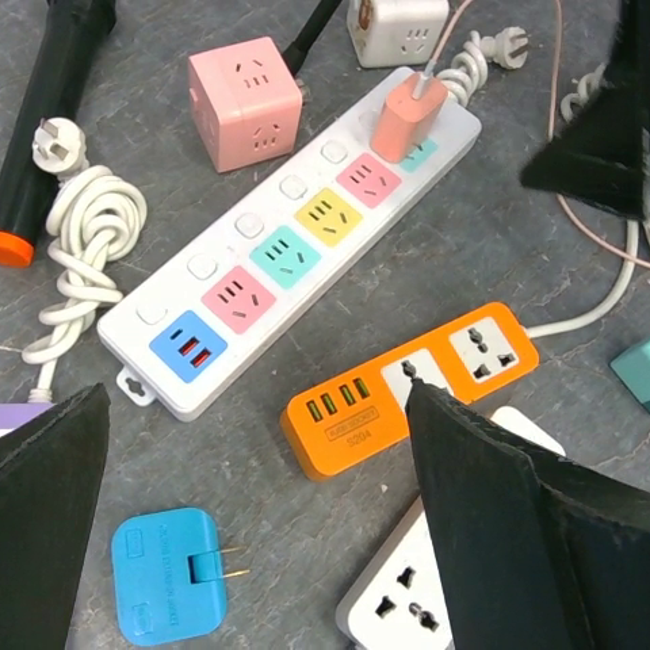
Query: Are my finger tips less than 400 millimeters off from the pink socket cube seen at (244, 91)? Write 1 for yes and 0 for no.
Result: 1
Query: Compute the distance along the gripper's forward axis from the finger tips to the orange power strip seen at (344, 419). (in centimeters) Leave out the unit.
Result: 9.1
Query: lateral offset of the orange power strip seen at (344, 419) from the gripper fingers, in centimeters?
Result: 4.6 right
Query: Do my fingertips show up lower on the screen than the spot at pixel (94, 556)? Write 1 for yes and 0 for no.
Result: 0
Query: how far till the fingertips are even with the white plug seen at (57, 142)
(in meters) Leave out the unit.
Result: 0.238
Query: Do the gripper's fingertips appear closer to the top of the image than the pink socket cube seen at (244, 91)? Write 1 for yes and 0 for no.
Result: 0
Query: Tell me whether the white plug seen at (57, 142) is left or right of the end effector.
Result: left
